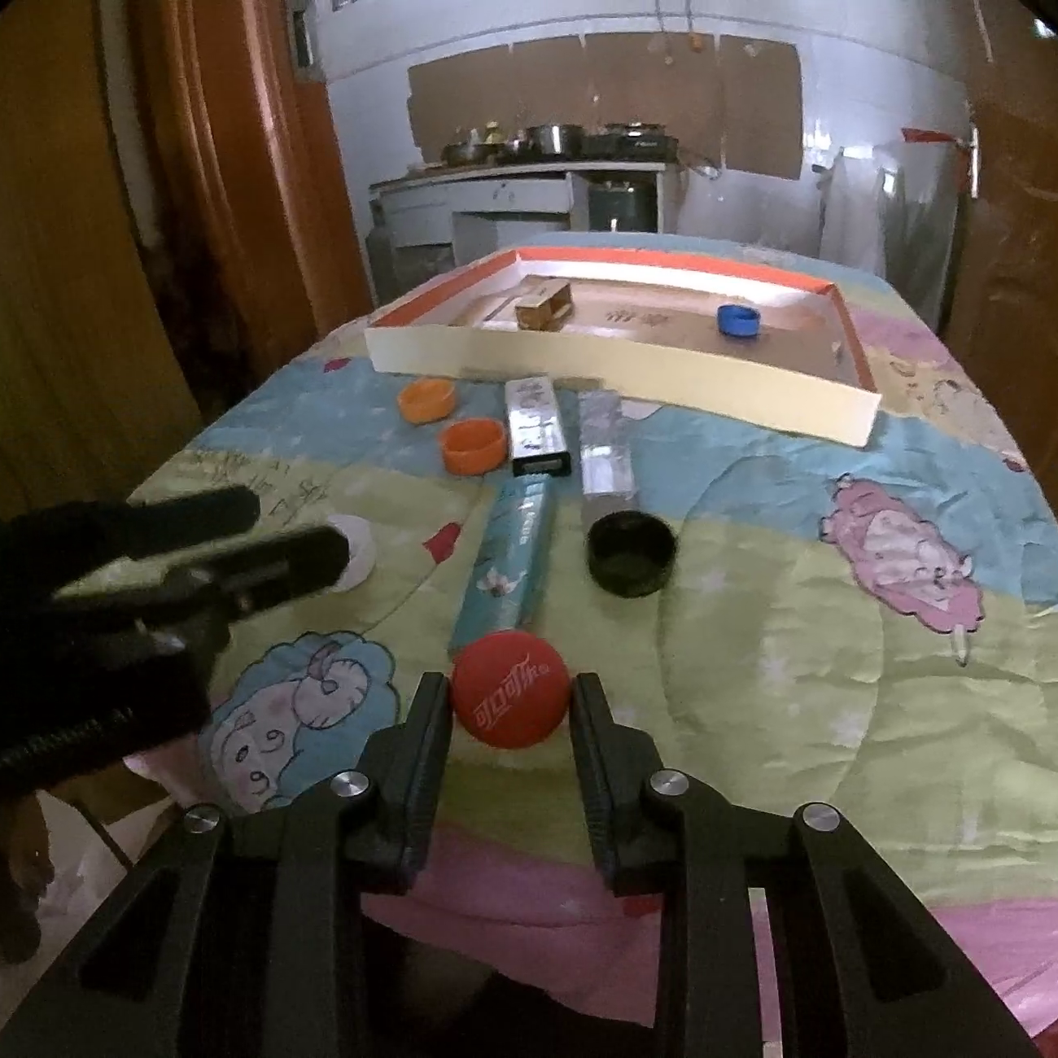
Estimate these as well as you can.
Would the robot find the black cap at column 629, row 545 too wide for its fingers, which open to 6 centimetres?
no
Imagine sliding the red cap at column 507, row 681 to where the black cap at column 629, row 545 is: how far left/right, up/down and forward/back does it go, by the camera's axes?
right 4.0 centimetres, up 3.3 centimetres, forward 5.1 centimetres
